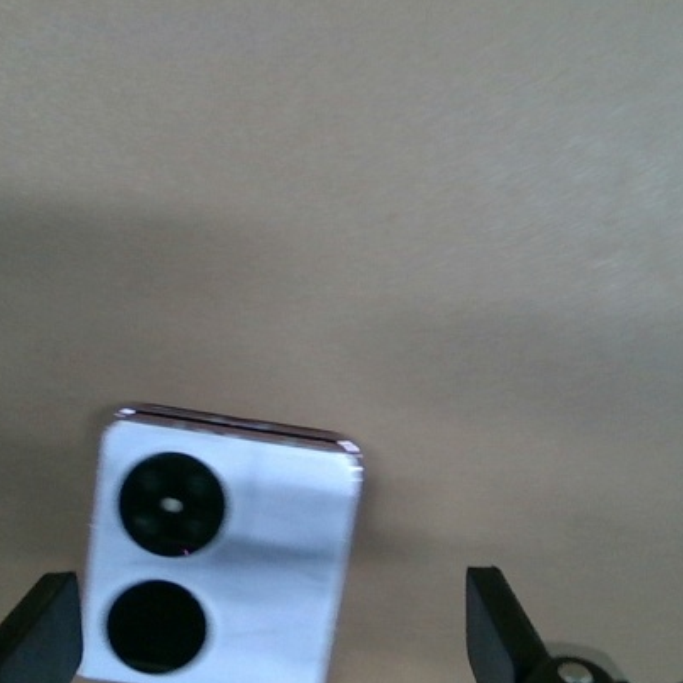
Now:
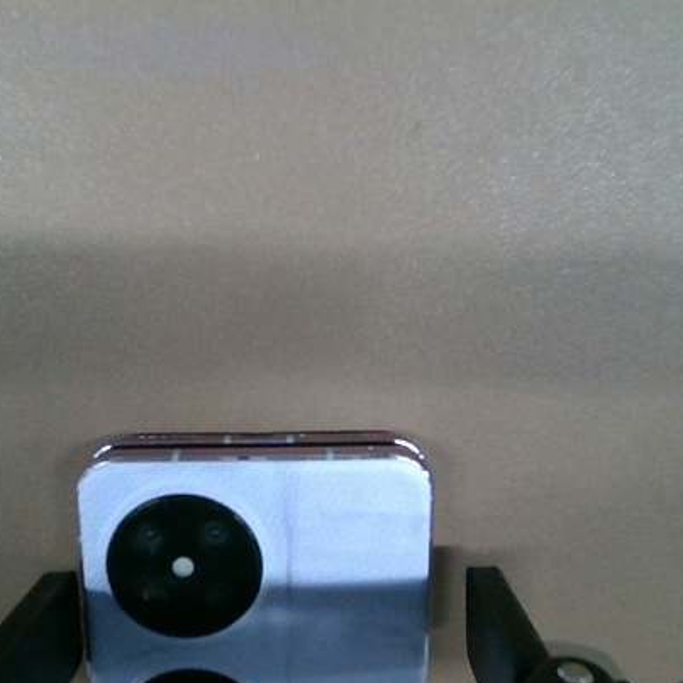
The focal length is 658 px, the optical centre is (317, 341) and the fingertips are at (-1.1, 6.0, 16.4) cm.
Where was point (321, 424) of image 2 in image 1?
[289, 419]
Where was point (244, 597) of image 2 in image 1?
[211, 533]
